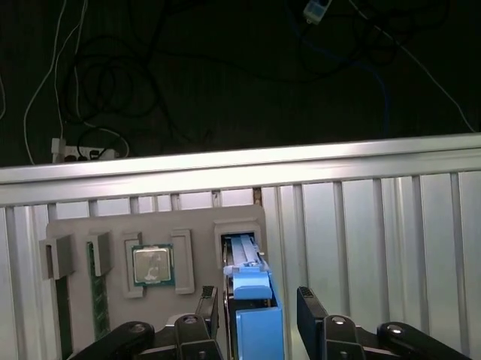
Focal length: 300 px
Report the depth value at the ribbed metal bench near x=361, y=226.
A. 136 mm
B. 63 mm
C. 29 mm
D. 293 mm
D

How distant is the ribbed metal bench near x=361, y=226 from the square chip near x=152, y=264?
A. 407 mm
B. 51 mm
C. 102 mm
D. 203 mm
D

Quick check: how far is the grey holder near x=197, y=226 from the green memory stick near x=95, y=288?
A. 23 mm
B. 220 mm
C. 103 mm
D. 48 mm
C

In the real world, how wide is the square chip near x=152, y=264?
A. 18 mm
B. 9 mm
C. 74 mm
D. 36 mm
D

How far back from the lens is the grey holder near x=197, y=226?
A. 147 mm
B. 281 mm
B

